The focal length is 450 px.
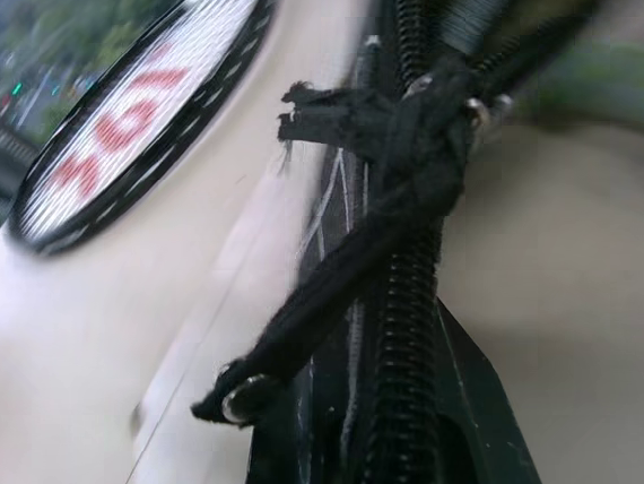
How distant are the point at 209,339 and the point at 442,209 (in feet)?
0.468

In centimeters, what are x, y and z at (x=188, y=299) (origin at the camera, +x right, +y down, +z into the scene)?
(-6.2, 2.7, 20.6)

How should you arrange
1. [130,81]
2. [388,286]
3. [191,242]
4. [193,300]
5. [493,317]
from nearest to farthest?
1. [388,286]
2. [493,317]
3. [193,300]
4. [191,242]
5. [130,81]

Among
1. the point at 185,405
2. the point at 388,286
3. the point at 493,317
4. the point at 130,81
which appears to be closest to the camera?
the point at 388,286

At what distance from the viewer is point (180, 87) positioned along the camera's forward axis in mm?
342

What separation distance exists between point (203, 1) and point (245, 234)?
326mm

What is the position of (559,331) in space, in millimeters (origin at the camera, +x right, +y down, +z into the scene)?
(60, 23, 112)

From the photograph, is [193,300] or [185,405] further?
[193,300]

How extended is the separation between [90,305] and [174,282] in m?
0.069

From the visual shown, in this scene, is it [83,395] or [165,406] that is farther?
[83,395]

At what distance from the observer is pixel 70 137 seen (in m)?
0.427

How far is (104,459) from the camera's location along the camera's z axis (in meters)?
0.176

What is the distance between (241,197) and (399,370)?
0.185 meters

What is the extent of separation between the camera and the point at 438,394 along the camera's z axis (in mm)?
62

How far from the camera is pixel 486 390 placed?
0.065m

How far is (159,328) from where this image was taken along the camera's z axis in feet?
0.673

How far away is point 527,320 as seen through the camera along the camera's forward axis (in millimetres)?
118

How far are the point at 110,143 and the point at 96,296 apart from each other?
15.9 cm

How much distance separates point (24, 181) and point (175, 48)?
7.27 inches

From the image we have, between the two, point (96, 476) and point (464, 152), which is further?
point (96, 476)

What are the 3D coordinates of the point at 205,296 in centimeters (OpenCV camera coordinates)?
(-5.2, 2.5, 20.0)

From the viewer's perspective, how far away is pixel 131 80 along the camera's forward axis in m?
0.418

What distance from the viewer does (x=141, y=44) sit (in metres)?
0.458
